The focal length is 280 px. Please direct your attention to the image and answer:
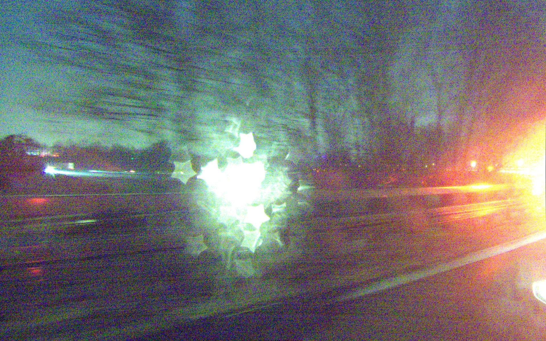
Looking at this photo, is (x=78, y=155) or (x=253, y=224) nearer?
(x=78, y=155)

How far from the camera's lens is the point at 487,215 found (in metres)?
8.56

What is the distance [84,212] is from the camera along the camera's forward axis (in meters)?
2.88

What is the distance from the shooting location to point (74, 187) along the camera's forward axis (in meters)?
3.01

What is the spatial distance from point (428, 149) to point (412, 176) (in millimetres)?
14269

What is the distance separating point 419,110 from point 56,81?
11.5 m

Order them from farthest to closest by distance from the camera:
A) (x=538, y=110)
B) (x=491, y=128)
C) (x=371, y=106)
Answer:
1. (x=538, y=110)
2. (x=491, y=128)
3. (x=371, y=106)

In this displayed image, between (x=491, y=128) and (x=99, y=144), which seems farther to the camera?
(x=491, y=128)

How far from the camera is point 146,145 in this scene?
33.6ft

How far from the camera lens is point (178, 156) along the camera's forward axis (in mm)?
8879

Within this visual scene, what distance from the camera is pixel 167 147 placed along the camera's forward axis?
10317mm

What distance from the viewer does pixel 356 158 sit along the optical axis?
1592cm

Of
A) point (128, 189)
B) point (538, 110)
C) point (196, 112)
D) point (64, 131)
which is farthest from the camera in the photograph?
point (538, 110)

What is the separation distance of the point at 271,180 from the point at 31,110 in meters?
9.20

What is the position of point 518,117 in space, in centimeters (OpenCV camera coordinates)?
(1864, -408, 2144)

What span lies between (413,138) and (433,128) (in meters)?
3.52

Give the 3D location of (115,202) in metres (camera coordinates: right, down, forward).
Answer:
(-1.75, 0.31, 3.08)

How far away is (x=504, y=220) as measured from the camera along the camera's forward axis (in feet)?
26.8

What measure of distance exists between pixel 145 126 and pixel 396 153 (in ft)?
34.8

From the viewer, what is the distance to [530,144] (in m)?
28.1

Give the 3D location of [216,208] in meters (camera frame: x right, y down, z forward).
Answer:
(-0.78, 0.46, 3.73)

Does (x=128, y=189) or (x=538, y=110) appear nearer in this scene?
(x=128, y=189)

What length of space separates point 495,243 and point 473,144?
822 inches
